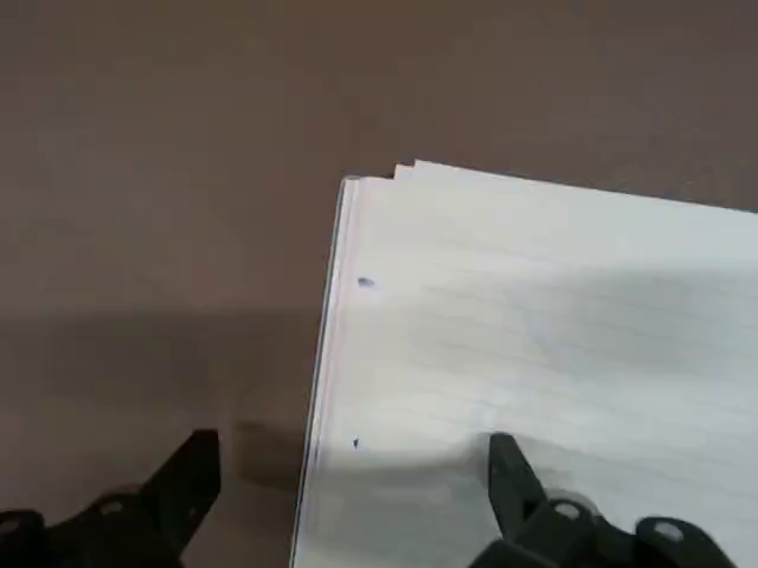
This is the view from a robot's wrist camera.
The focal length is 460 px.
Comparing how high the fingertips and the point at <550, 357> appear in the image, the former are lower.
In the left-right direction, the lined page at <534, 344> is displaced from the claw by 5.6cm right.
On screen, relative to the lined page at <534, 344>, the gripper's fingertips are lower.
